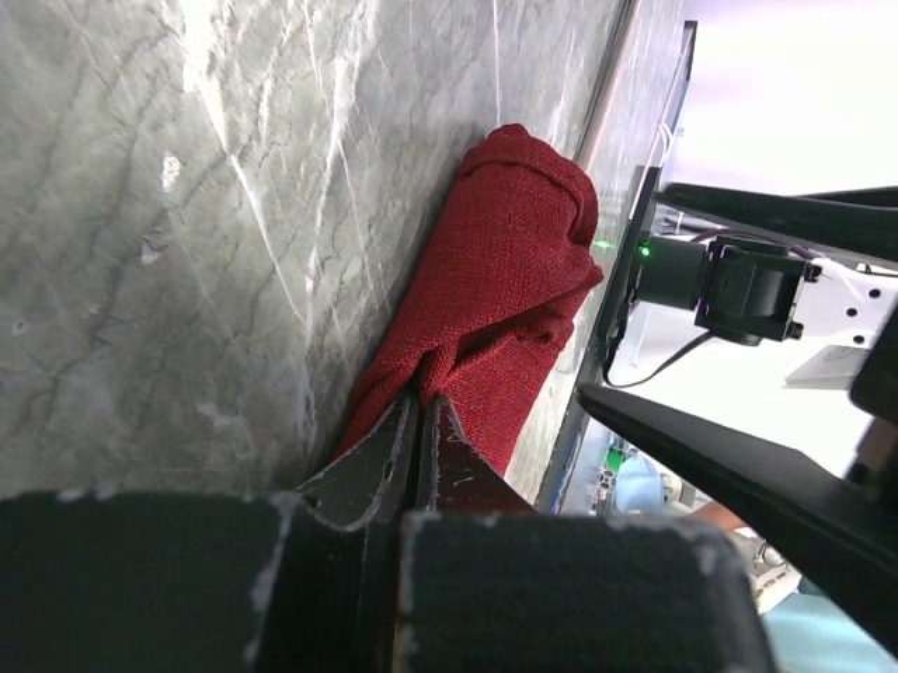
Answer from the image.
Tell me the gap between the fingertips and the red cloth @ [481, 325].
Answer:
2.9cm
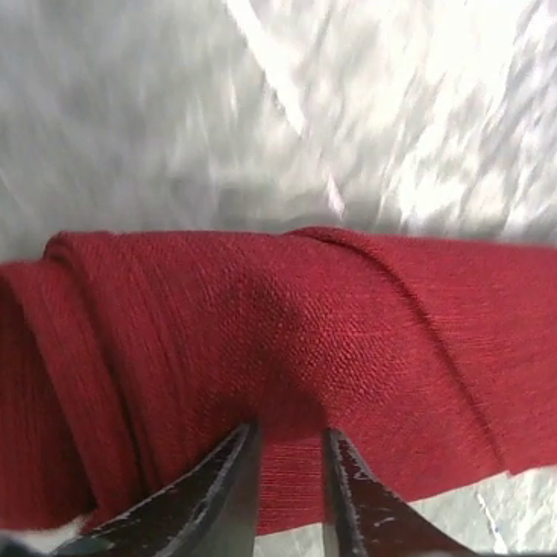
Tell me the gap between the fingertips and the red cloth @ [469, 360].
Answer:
6.0cm
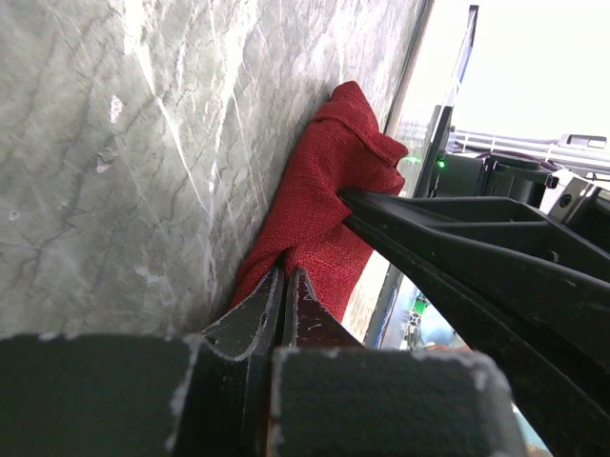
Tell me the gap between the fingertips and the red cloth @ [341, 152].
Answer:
5.4cm
